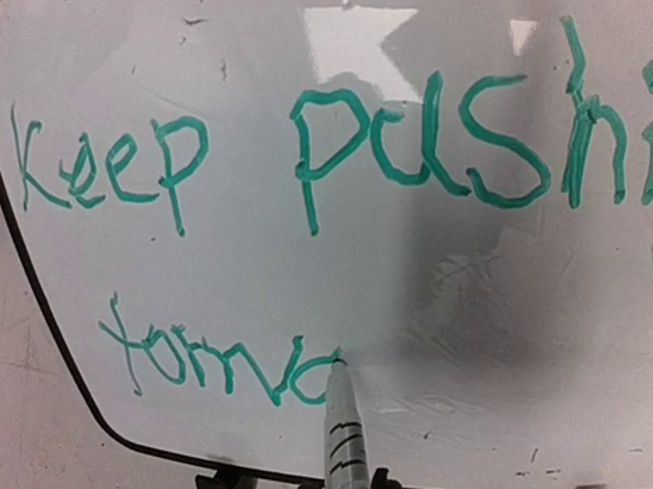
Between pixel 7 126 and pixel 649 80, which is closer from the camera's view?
pixel 649 80

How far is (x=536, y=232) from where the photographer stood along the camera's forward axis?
11.6 centimetres

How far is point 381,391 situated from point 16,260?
1.061ft

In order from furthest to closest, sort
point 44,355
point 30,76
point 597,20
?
point 44,355, point 30,76, point 597,20

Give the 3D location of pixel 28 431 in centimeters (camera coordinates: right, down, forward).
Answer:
(-19.3, 11.8, 25.5)

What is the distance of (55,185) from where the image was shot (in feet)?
0.487

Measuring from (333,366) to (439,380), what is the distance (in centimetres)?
3.4

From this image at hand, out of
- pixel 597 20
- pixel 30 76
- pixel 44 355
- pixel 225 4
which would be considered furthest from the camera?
pixel 44 355

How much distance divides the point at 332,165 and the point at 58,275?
4.73 inches

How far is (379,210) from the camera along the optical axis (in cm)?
12.4

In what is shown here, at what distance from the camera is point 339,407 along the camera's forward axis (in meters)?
0.118

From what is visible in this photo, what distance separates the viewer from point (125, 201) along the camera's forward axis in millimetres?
144

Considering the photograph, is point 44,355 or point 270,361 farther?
point 44,355

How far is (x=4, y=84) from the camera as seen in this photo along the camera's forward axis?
0.135 meters

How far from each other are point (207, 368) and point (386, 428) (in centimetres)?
6.8

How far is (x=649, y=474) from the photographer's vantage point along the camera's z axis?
0.143 metres

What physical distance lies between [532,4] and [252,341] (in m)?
0.128

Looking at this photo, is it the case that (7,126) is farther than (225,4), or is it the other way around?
(7,126)

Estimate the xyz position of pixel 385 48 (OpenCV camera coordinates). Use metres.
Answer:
(0.013, -0.046, 0.105)

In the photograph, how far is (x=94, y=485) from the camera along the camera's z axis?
229 mm

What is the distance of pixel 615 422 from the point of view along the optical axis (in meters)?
0.136

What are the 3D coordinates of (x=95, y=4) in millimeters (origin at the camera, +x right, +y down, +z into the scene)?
(-66, -69, 116)
